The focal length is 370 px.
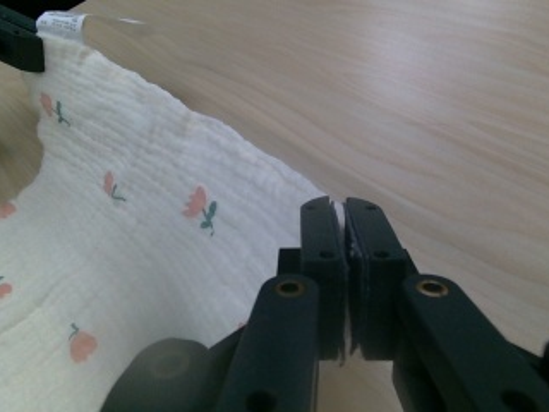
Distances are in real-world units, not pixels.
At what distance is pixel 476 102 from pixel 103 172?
0.240m

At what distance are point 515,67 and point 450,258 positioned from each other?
0.497 feet

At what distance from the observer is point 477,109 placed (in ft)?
0.725

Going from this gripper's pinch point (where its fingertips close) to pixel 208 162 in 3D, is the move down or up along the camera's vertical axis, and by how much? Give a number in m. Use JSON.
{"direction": "up", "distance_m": 0.028}

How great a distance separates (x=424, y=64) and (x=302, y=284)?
24.3 centimetres

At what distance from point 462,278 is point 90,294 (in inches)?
7.61

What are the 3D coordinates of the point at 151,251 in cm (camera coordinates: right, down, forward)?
(-6.7, 2.5, 21.0)

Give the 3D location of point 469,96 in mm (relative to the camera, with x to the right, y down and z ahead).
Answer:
(125, -70, 229)

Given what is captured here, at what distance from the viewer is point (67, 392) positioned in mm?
181

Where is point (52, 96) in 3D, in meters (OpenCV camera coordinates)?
(-0.143, -0.071, 0.252)

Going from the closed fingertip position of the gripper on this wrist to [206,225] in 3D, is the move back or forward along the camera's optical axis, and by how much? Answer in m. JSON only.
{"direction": "forward", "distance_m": 0.078}

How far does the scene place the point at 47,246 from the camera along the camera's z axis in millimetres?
244

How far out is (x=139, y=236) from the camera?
219 mm

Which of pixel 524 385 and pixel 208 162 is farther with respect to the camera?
pixel 208 162

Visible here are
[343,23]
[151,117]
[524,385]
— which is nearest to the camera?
[524,385]

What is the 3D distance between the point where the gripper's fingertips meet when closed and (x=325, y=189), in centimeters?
10.7

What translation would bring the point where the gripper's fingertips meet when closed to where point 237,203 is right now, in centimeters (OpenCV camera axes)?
(-3.5, -0.8, 6.4)

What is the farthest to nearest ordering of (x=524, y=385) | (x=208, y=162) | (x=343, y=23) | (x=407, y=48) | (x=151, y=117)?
(x=343, y=23), (x=407, y=48), (x=151, y=117), (x=208, y=162), (x=524, y=385)

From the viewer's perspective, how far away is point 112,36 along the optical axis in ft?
1.369

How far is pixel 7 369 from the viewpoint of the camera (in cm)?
19.6

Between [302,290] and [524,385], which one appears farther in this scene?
[302,290]

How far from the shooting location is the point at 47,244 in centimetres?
24.5

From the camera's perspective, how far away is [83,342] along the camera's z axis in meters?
0.195

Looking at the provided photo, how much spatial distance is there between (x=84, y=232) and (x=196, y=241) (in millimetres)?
90

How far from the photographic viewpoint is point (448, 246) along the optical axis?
17.6cm

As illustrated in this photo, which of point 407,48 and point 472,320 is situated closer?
point 472,320
